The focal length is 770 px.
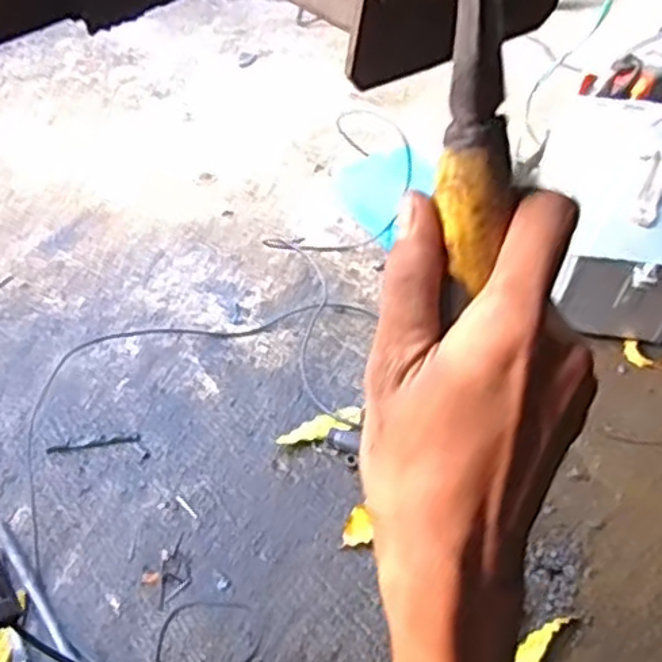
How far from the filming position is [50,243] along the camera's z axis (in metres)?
1.22

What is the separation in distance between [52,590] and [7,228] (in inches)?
28.30

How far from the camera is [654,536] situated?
0.90 m

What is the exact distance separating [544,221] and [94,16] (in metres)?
0.34

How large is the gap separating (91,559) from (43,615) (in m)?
0.08

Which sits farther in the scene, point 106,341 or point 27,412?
point 106,341

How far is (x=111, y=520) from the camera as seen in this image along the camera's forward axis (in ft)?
2.75

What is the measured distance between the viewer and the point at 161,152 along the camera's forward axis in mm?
1473

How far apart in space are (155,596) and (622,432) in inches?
23.55

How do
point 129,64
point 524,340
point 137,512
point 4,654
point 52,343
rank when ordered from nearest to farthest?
point 524,340
point 4,654
point 137,512
point 52,343
point 129,64

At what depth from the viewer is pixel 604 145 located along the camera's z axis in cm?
116.3

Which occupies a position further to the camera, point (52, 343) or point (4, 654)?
point (52, 343)

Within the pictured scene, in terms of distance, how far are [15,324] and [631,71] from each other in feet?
3.16

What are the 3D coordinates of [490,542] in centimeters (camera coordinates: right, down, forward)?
(5.4, 7.4, 27.1)

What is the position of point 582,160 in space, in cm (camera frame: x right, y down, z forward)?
(33.3, -22.5, 115.4)

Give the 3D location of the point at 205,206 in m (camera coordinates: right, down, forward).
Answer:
(-0.214, -0.205, 1.307)

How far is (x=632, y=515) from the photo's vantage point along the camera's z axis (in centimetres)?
91.5

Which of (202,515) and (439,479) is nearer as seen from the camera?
(439,479)

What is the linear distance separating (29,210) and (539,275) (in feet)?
3.98

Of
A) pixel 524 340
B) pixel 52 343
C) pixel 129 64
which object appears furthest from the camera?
pixel 129 64

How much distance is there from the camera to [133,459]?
0.90 meters

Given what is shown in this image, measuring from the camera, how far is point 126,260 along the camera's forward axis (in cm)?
117.1

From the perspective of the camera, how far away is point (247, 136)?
4.943ft
